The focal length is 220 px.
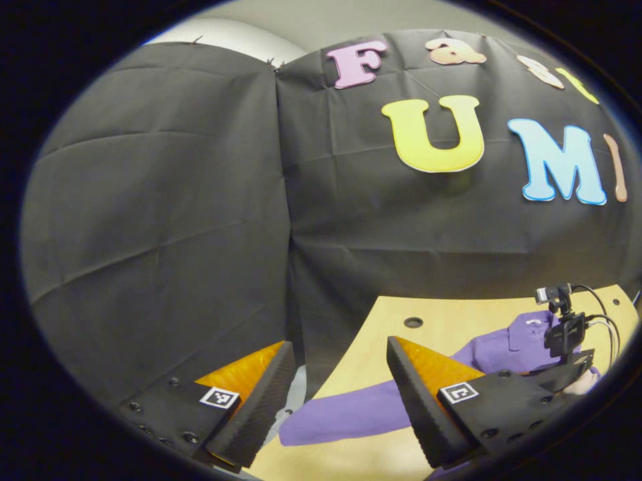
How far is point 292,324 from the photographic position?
3.464 ft

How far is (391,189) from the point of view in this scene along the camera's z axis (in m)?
0.752

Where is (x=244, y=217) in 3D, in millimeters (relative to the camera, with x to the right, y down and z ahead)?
(-324, -111, 858)

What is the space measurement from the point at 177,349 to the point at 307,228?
32.02 inches

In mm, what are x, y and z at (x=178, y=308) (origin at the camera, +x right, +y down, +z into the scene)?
(-501, 260, 587)

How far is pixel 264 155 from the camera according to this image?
937 millimetres

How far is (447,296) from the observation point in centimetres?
67.0

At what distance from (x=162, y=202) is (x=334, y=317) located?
954 mm

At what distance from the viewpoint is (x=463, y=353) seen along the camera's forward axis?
1.228ft

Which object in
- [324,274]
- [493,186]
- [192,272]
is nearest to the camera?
[493,186]

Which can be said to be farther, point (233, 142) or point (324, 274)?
point (324, 274)

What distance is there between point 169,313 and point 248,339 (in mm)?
389

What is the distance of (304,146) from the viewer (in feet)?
3.062

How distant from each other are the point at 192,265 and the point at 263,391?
0.729m

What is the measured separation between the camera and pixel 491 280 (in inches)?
22.29

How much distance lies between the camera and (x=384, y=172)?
0.757m

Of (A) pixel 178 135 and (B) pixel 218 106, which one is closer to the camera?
(A) pixel 178 135

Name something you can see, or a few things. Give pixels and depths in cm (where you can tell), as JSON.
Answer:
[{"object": "pale wooden table", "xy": [444, 321], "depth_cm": 53.7}, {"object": "purple collared garment", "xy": [511, 344]}, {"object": "black cloth wall", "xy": [176, 220], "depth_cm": 61.8}]
